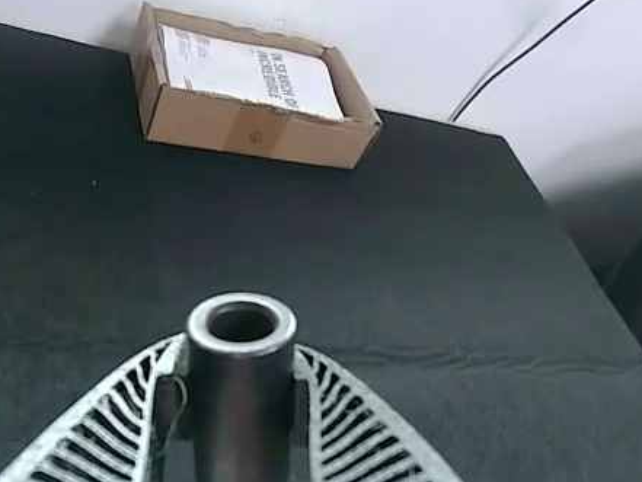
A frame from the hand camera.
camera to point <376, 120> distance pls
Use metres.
0.548 m.
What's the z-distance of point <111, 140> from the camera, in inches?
Roughly 18.7 in from the viewpoint.
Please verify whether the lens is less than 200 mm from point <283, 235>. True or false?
False
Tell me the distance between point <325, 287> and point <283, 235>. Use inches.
2.0 in or so.
